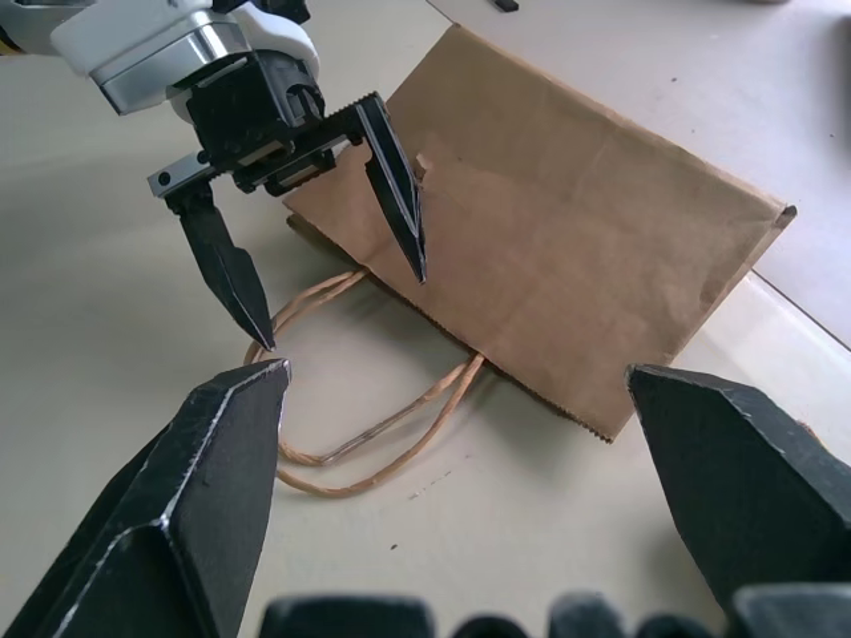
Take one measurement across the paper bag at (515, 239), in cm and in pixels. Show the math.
True span ~ 13.5 cm
Opposite edges: (447, 331), (612, 112)
Span in pixels = sqrt((612 - 447)**2 + (331 - 112)**2) = 274 px
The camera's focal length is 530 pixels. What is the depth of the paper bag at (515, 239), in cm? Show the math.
Depth = focal length * true span / span in pixels = 530 * 13.5 / 274 = 26.1 cm
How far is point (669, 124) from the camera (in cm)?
33.1
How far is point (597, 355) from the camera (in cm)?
22.4
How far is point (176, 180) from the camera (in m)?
0.21
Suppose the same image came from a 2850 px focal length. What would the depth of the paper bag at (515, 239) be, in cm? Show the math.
Depth = focal length * true span / span in pixels = 2850 * 13.5 / 274 = 140.4 cm
